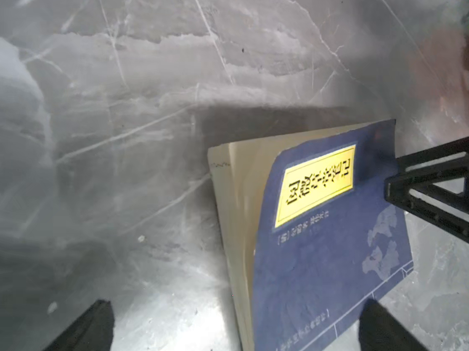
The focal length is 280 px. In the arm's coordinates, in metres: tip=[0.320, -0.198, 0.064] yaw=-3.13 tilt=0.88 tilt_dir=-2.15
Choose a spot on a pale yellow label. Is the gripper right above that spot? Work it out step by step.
Pale yellow label: at (318, 179)
Going straight down, the gripper lands at: (173, 289)
Error right in the picture: about 0.077 m
Error up in the picture: about 0.052 m
Picture right, in the arm's axes = (cos(yaw), sin(yaw)) = (cos(-3.13), sin(-3.13)) = (-1.000, -0.012)
Picture up, in the arm's axes = (-sin(yaw), cos(yaw)) = (0.012, -1.000)
Move = error right * picture right + error up * picture up = 0.077 * (-1.000, -0.012) + 0.052 * (0.012, -1.000) = (-0.076, -0.053) m
New position = tip + move = (0.320, -0.198) + (-0.076, -0.053) = (0.244, -0.251) m
Length of the move = sqrt((-0.076)^2 + (-0.053)^2) = 0.093 m
Lined up (within 0.02 m)? 0.093 >= 0.02, so no
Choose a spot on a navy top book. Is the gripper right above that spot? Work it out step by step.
Navy top book: at (315, 239)
Going straight down, the gripper lands at: (173, 289)
Error right in the picture: about 0.083 m
Error up in the picture: about 0.020 m
Picture right, in the arm's axes = (cos(yaw), sin(yaw)) = (cos(-3.13), sin(-3.13)) = (-1.000, -0.012)
Picture up, in the arm's axes = (-sin(yaw), cos(yaw)) = (0.012, -1.000)
Move = error right * picture right + error up * picture up = 0.083 * (-1.000, -0.012) + 0.020 * (0.012, -1.000) = (-0.083, -0.021) m
New position = tip + move = (0.320, -0.198) + (-0.083, -0.021) = (0.237, -0.219) m
Length of the move = sqrt((-0.083)^2 + (-0.021)^2) = 0.086 m
Lined up (within 0.02 m)? 0.086 >= 0.02, so no
